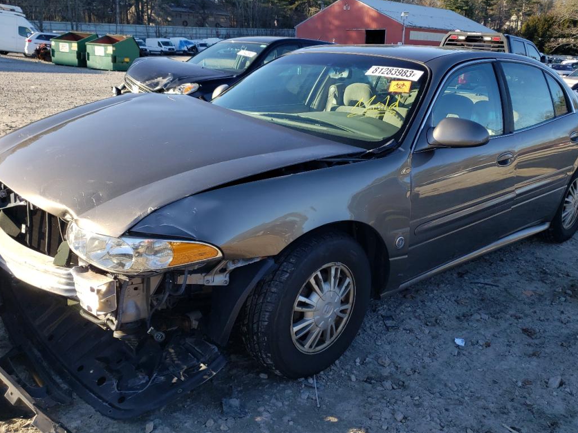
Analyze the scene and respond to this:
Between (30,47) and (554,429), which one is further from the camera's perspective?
(30,47)

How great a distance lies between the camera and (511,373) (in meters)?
3.00

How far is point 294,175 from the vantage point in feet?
8.11

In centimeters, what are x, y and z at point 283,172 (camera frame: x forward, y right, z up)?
(249, -2, 21)

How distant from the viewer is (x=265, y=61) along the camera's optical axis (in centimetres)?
864

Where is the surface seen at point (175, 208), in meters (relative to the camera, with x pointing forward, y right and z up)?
(2.14, -0.46, 0.03)

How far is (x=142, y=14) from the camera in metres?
65.5

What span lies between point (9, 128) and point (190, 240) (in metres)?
7.73

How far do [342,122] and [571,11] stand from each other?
57.9 m

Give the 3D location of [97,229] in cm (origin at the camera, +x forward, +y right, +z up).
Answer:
(209, -76, -5)

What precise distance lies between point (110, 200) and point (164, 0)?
6837cm

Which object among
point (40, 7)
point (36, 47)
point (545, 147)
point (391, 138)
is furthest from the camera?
point (40, 7)

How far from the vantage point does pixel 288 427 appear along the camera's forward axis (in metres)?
2.46

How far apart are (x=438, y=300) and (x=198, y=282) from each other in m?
2.16

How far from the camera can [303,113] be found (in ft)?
11.1

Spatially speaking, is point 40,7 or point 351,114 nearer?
point 351,114

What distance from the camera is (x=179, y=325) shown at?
2393mm

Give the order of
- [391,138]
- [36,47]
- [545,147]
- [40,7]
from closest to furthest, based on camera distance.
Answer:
[391,138], [545,147], [36,47], [40,7]

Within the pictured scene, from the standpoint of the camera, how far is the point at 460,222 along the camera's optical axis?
11.0 ft

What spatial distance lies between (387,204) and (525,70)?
6.94 feet

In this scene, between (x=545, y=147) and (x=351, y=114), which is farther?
(x=545, y=147)

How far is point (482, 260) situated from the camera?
4575 millimetres

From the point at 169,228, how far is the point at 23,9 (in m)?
57.6
